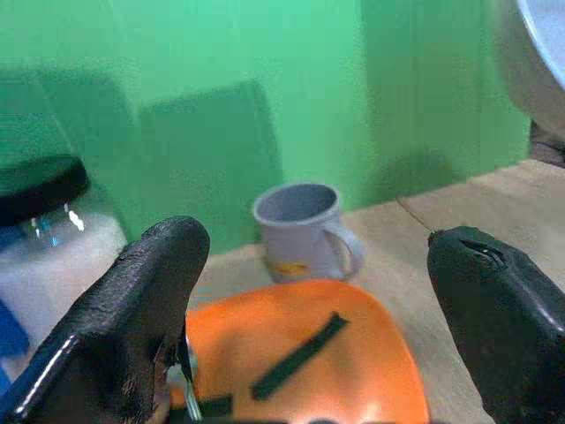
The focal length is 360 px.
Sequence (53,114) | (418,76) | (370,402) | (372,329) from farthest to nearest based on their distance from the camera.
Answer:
(418,76) → (53,114) → (372,329) → (370,402)

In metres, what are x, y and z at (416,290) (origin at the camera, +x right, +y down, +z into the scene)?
(0.117, 0.070, 0.322)

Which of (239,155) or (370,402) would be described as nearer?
(370,402)

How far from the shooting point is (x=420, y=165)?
1.518ft

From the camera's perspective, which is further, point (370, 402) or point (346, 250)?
point (346, 250)

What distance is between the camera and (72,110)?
0.334 metres

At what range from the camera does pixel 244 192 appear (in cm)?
41.1

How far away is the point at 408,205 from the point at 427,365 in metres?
0.242

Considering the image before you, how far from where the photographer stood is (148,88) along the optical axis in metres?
0.343

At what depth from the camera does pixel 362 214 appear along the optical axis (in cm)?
45.7

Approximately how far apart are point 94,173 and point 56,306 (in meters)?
0.134

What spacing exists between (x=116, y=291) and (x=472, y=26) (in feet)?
1.530

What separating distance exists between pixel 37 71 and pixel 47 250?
160mm

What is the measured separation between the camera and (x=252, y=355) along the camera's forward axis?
0.282 metres

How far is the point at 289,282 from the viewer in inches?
13.36

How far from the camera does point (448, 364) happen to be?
0.252 meters

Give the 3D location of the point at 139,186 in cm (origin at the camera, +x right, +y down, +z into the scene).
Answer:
(-15.2, -2.6, 37.7)

